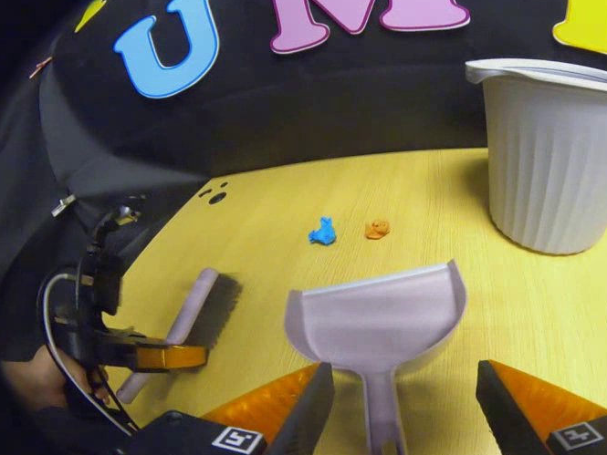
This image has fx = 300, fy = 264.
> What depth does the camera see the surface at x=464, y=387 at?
About 20.4 cm
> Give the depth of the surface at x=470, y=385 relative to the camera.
About 20.3 cm
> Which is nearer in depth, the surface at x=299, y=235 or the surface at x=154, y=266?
The surface at x=299, y=235
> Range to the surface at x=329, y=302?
About 35.7 cm
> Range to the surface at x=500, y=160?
About 28.1 cm
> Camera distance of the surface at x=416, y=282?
About 33.2 cm
